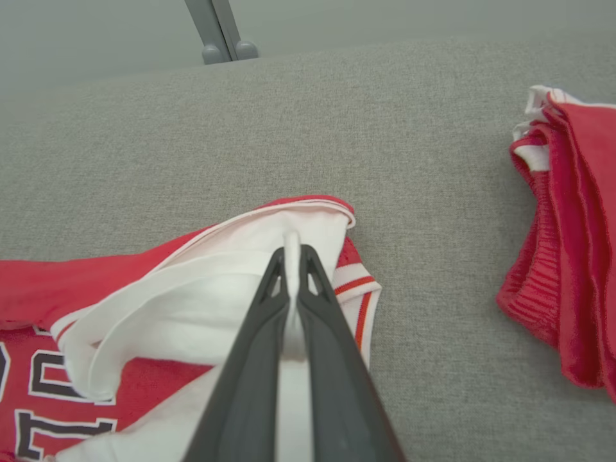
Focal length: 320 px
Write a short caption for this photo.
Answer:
Gripper reaching red and white clothing
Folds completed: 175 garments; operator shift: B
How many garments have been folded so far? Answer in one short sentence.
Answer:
So far, 175 garments have been folded.
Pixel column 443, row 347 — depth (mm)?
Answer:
About 159 millimeters.
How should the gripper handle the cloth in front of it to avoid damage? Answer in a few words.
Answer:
Grip gently and lift slowly
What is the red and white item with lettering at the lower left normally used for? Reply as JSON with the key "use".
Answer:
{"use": "wearing as clothing"}
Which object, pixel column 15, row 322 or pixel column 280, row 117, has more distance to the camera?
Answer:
Pixel column 280, row 117.
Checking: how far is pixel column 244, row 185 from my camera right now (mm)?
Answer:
About 220 millimeters.
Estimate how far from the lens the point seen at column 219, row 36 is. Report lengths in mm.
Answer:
About 579 millimeters.
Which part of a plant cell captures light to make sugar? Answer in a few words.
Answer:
The chloroplast
